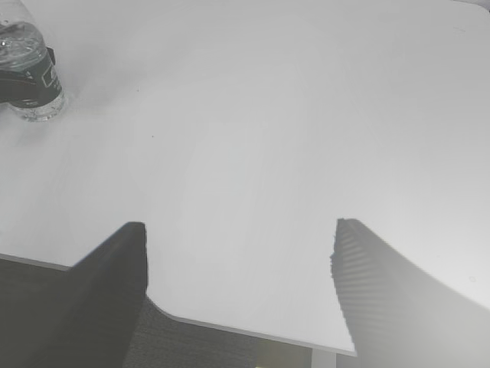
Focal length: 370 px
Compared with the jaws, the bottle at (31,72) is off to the left.
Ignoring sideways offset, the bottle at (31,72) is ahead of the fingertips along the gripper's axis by 0.31 m.
